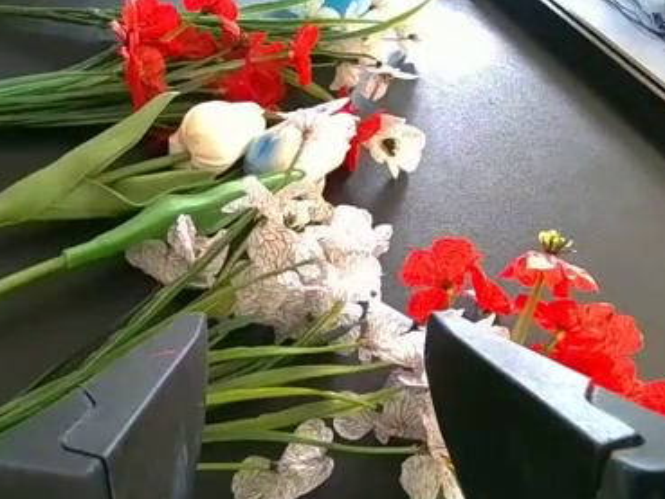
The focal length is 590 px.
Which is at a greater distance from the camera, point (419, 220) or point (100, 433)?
point (419, 220)
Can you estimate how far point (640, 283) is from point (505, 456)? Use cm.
25.9 centimeters
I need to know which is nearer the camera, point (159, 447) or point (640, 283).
point (159, 447)
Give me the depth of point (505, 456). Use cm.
8.1 centimeters
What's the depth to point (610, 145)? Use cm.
38.7 centimeters
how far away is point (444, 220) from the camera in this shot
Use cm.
29.5 centimeters
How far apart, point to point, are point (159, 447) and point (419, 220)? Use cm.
23.0 centimeters
